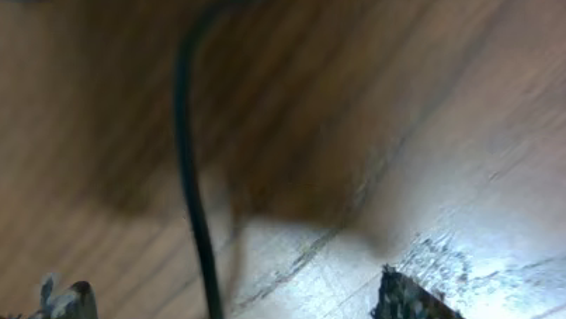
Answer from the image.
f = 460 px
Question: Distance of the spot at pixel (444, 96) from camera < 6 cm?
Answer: no

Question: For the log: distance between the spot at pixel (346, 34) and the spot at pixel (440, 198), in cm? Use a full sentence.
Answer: A straight line from the spot at pixel (346, 34) to the spot at pixel (440, 198) would be 4.4 cm long.

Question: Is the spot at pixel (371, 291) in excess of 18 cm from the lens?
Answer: no

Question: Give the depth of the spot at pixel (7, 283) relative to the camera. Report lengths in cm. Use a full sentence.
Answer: The spot at pixel (7, 283) appears at a camera distance of 12.7 cm.

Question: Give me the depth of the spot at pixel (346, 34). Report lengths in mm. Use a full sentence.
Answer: The distance from the camera to the spot at pixel (346, 34) is 103 mm.

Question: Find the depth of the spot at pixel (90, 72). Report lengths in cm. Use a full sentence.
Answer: The camera sees the spot at pixel (90, 72) at a depth of 10.9 cm.

